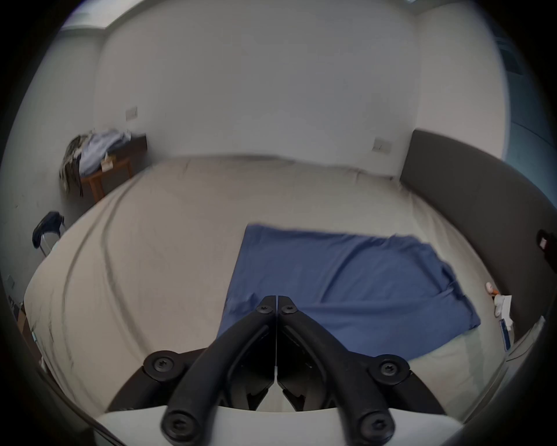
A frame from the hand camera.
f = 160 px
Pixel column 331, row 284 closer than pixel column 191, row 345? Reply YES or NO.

NO

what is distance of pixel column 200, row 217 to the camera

48 centimeters

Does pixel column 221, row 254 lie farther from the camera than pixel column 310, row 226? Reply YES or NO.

NO

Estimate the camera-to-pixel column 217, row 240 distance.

40 centimeters

